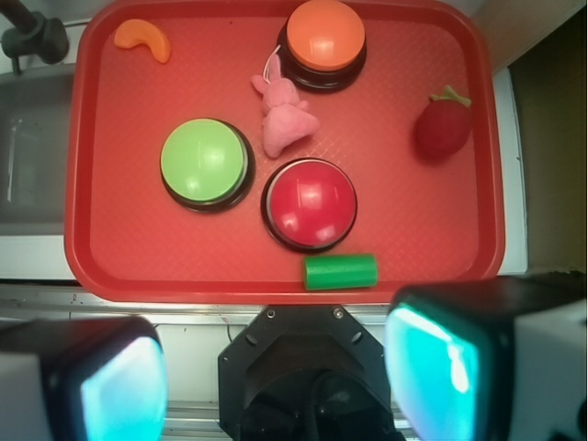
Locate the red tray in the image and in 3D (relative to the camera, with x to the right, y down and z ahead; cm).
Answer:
(119, 239), at (-14.8, 1.3, 27.8)

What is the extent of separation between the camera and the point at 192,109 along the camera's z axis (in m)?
0.28

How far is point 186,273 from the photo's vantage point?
278mm

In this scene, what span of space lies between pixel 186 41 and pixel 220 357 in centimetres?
30.1

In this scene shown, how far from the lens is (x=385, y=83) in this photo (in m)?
0.29

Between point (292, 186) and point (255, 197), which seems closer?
point (292, 186)

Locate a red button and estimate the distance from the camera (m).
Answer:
[310,201], 0.249 m

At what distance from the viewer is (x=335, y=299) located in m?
0.27

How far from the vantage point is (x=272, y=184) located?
257mm

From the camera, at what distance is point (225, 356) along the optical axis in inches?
10.21

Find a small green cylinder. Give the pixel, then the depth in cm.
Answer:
(342, 271), 25.9 cm

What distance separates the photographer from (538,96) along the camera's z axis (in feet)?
0.87

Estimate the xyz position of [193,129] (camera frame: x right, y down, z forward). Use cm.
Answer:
(-7.2, -8.0, 25.1)

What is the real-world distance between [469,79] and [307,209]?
22.1cm

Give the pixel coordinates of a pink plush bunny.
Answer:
(283, 115)

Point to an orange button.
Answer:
(323, 35)

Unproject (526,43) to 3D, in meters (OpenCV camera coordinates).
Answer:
(0.221, -0.162, 0.241)

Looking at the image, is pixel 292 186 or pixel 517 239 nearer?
pixel 292 186

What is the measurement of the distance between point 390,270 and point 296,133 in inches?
5.96

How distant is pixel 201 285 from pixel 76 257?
0.376 feet

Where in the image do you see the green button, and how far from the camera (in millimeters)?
[203,161], 249 millimeters

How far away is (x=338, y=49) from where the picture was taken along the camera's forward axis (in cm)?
25.9
